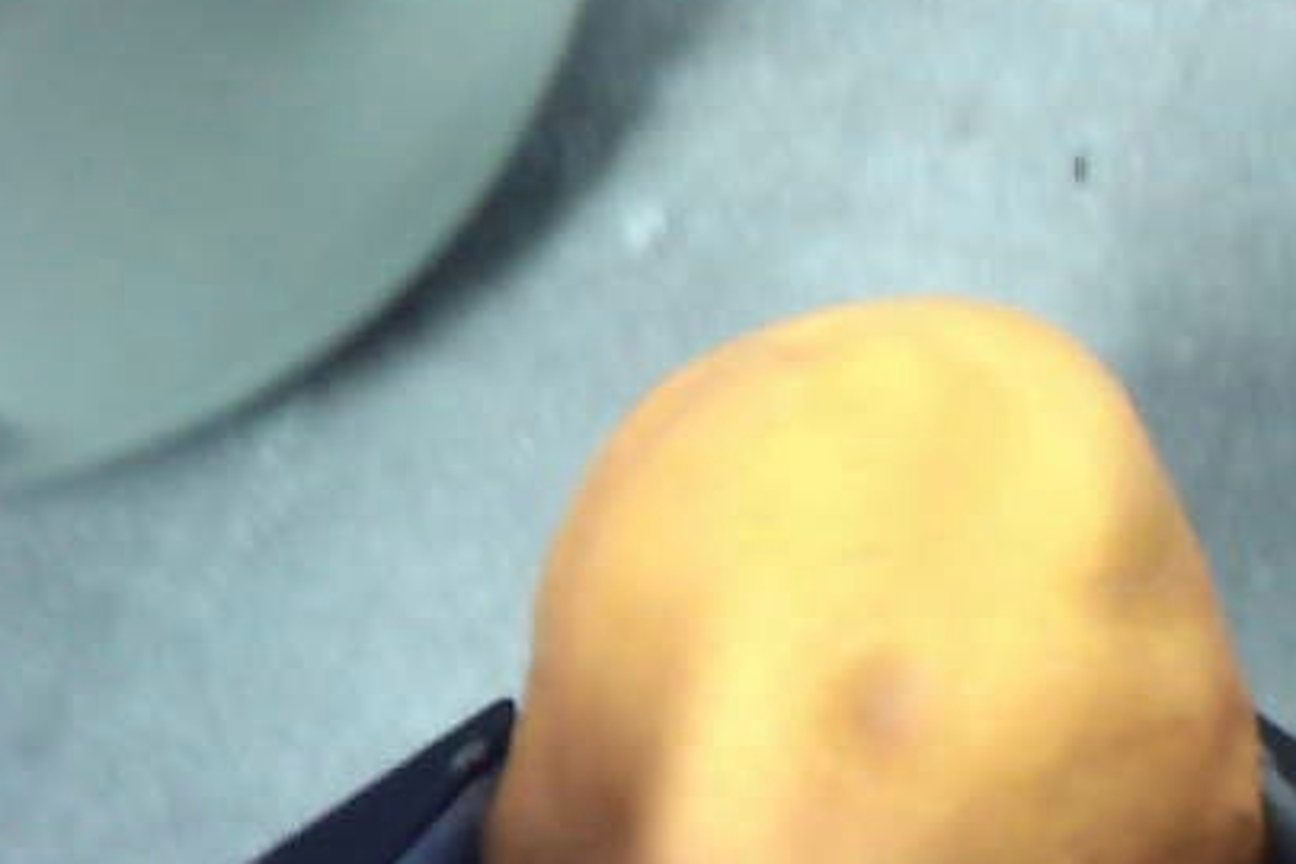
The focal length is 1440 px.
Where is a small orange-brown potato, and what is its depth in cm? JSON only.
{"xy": [881, 798], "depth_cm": 8.5}
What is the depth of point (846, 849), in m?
0.084
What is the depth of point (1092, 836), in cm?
9.1
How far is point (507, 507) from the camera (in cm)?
27.8
